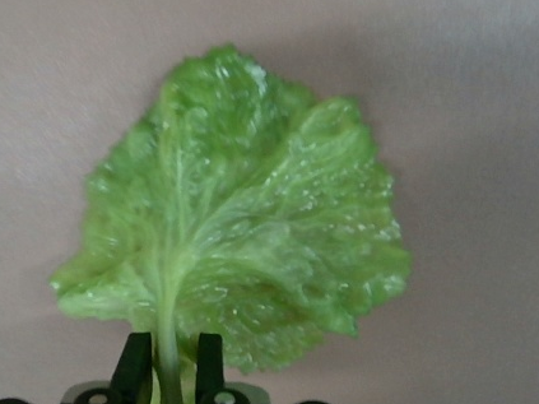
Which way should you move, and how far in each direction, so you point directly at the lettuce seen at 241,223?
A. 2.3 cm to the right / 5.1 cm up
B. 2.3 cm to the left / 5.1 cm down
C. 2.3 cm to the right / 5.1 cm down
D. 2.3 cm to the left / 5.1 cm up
A. 2.3 cm to the right / 5.1 cm up
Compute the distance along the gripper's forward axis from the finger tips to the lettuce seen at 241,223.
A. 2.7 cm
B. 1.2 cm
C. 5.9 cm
B. 1.2 cm
